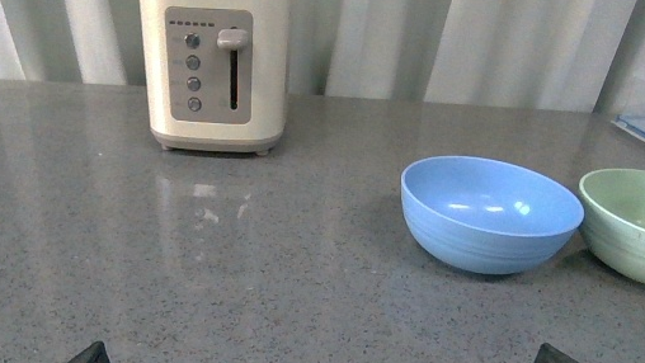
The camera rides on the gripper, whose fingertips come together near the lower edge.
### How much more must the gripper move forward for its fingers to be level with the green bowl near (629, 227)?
around 23.7 cm

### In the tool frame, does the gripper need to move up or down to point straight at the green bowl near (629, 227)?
down

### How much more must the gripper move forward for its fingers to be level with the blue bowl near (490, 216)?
around 31.7 cm

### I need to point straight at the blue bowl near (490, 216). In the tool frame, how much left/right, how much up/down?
18.3 cm to the right / 12.0 cm down

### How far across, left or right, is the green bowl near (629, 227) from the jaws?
24.5 cm to the right

